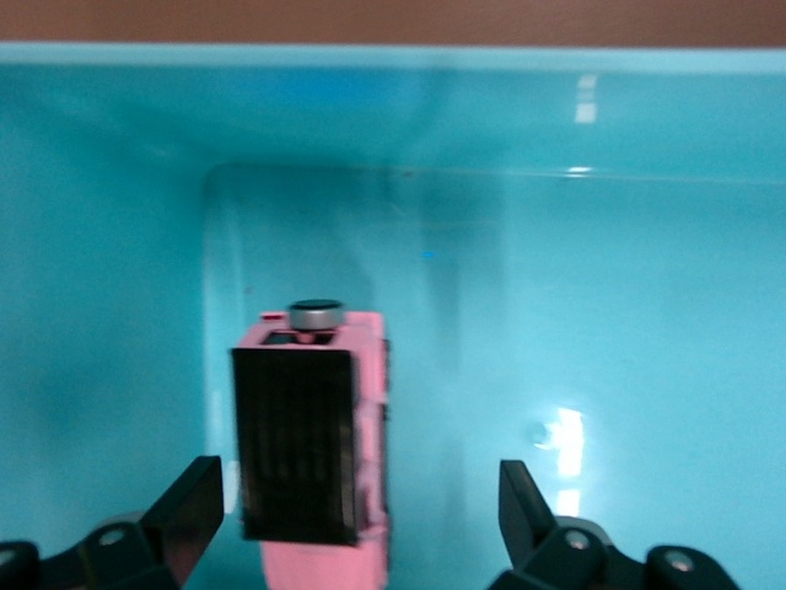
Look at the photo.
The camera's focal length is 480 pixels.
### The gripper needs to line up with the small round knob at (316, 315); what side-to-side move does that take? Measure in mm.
Left by 14 millimeters.

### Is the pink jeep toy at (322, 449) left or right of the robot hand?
Left.

